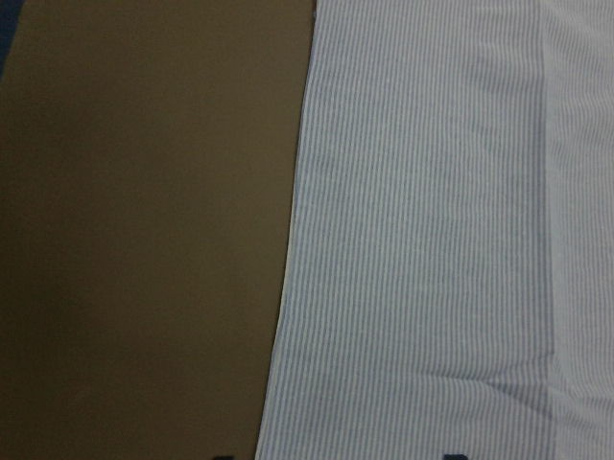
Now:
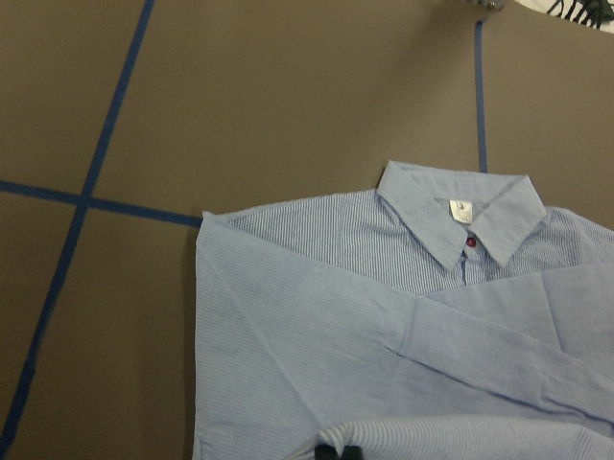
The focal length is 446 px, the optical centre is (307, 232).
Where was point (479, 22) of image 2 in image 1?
out of view
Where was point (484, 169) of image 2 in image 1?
out of view
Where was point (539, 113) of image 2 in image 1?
out of view
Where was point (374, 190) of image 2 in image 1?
out of view
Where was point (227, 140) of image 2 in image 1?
out of view
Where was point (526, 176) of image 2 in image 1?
out of view
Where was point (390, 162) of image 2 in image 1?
out of view
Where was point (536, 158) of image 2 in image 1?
out of view
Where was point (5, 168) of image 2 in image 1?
out of view
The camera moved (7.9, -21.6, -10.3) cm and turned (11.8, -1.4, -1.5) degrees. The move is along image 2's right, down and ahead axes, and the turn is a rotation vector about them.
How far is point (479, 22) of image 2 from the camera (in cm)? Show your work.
In image 1: out of view, so can't triangulate
Depth by eye: about 60.6 cm
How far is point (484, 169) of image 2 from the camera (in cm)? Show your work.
In image 1: out of view, so can't triangulate
Depth by eye: about 51.1 cm
